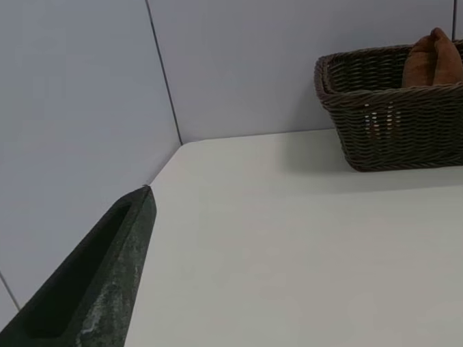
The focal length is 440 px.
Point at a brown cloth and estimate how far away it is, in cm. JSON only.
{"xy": [433, 65], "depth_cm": 51.9}
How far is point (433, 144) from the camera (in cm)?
47.6
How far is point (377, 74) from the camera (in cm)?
59.5
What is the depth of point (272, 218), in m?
0.45
